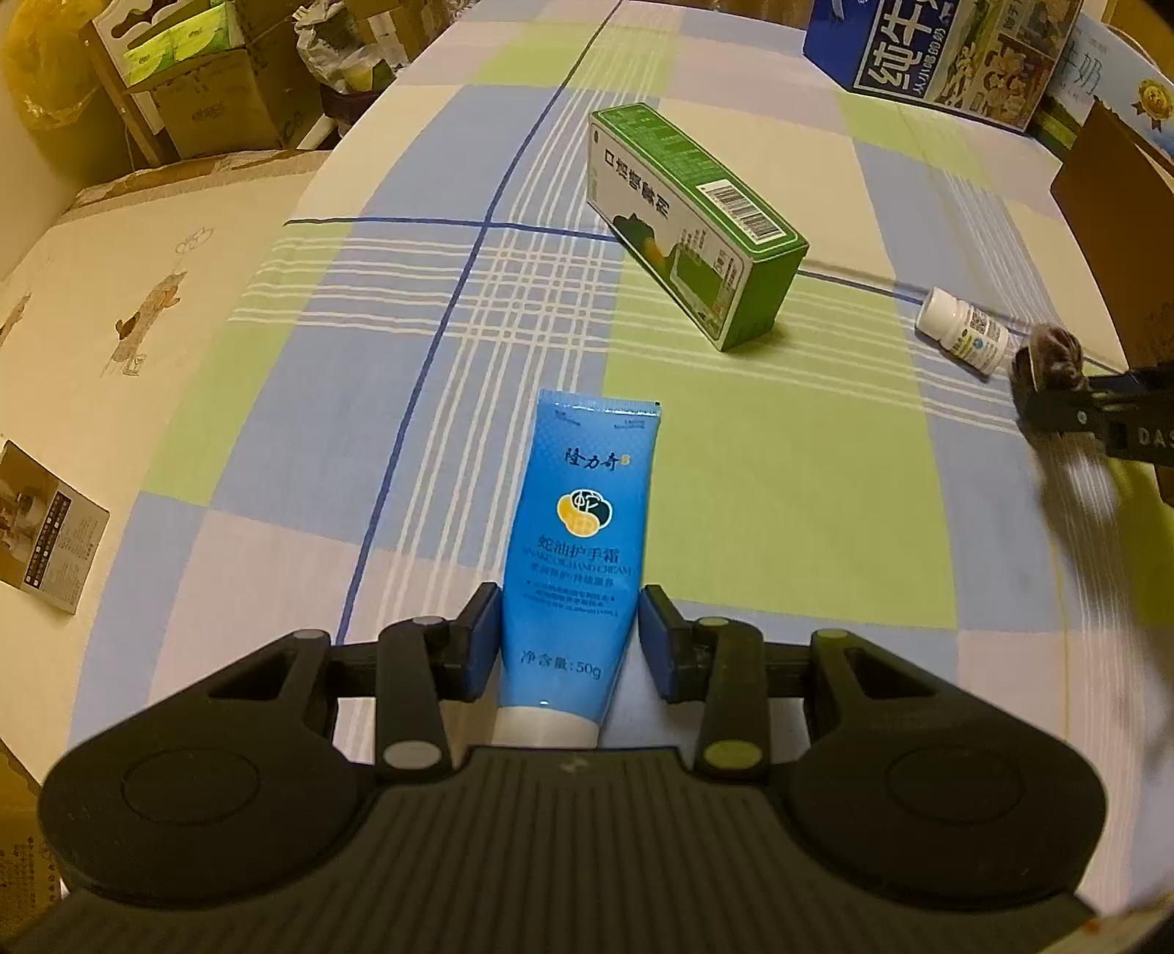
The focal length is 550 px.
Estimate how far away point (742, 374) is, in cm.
21.9
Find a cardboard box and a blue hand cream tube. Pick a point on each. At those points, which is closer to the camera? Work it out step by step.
Cardboard box: pixel (706, 236), depth ≈ 19.2 cm
Blue hand cream tube: pixel (577, 538), depth ≈ 16.7 cm
Compare the depths: 16.7 < 19.2
Closer to the camera: blue hand cream tube
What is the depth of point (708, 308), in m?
0.22
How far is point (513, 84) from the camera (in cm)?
33.7
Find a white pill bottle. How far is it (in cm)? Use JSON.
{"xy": [972, 336], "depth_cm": 21.1}
